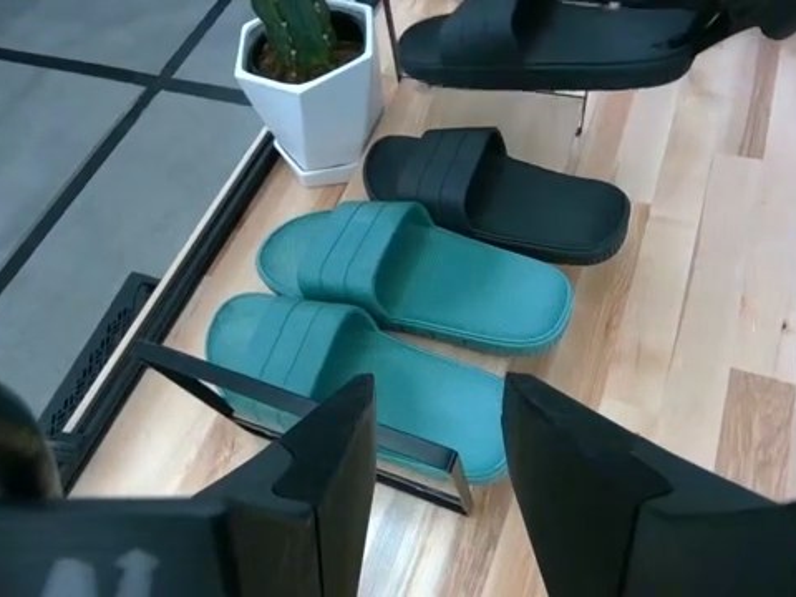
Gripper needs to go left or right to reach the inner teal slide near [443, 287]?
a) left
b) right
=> b)
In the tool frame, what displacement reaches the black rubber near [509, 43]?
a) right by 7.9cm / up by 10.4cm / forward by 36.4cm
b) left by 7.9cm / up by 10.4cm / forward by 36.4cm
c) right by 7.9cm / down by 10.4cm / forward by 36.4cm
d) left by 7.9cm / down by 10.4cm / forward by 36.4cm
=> a)
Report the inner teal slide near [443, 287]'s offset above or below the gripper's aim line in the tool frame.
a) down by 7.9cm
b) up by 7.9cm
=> a)
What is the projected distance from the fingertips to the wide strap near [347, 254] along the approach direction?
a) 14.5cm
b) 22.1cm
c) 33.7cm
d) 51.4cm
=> c)
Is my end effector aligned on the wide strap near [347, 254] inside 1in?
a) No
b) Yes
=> a)
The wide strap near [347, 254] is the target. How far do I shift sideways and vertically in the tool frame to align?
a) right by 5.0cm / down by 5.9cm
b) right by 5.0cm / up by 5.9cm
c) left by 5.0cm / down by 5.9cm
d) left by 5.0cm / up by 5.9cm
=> c)
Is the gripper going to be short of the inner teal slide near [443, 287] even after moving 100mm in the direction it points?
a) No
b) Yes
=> b)
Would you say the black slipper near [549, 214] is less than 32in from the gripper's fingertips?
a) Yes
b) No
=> a)
